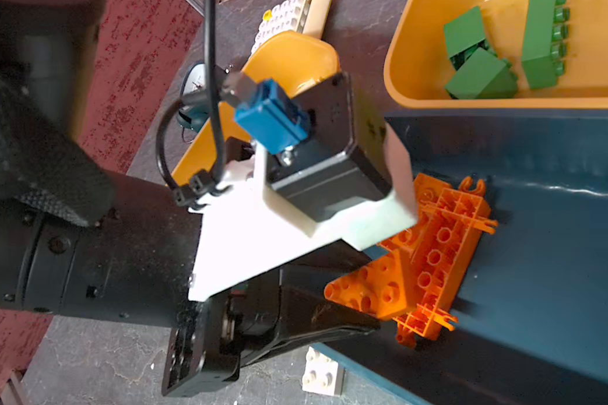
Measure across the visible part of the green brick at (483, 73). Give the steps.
True size ~ 4.1 cm
Edge pixels: (455, 74), (512, 73)
Size in the image = sqrt((512 - 455)**2 + (74 - 73)**2) = 57 px
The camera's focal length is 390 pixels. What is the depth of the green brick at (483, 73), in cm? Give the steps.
Distance = focal length * true size / size in the image = 390 * 4.1 / 57 = 28.1 cm
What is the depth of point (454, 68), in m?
0.33
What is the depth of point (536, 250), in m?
0.26
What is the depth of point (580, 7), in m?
0.30
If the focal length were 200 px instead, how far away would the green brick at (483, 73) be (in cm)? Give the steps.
Distance = focal length * true size / size in the image = 200 * 4.1 / 57 = 14.4 cm
